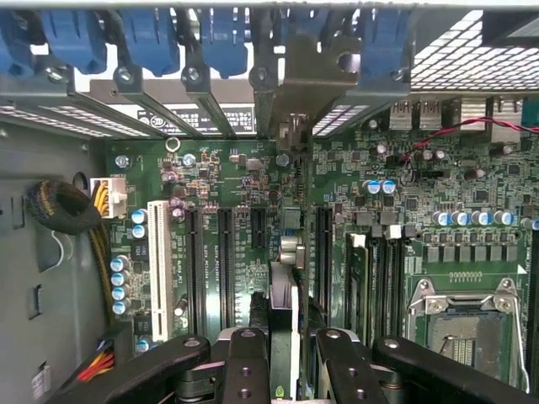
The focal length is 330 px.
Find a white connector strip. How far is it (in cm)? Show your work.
Pixel: (160, 250)
Edge pixels: (150, 271), (172, 270)
Size in pixels = sqrt((172 - 150)**2 + (271 - 270)**2) = 22 px
True size ~ 1.3 cm
Depth = focal length * true size / size in pixels = 330 * 1.3 / 22 = 19.5 cm
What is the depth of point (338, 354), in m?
0.093
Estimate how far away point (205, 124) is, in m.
0.166
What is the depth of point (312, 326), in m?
0.120
